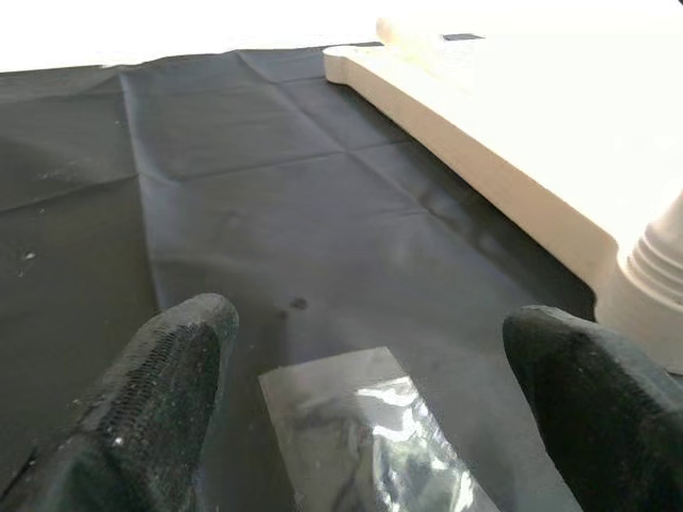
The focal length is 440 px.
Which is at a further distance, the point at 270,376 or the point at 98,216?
the point at 98,216

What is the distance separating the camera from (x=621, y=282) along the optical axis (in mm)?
183

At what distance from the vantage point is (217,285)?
23.9 centimetres

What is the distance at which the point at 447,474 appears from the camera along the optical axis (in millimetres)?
147

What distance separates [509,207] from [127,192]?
266 millimetres

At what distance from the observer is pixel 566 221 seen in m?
0.231

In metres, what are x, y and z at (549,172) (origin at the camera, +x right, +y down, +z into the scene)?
(0.123, -0.050, 0.262)

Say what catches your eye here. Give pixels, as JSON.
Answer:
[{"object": "clear plastic bag", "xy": [358, 432]}]

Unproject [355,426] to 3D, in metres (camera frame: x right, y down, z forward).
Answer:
(0.005, 0.064, 0.164)

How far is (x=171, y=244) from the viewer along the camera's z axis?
272 millimetres

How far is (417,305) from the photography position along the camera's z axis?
0.224m

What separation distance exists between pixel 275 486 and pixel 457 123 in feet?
0.891

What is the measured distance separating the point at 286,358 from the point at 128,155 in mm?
264

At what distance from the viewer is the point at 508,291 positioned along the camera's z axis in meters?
0.230

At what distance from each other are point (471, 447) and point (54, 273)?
0.771 ft

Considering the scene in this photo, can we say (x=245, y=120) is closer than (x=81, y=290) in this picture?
No

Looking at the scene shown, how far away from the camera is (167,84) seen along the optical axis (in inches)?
20.42

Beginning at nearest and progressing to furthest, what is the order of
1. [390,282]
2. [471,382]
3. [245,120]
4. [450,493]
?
[450,493]
[471,382]
[390,282]
[245,120]
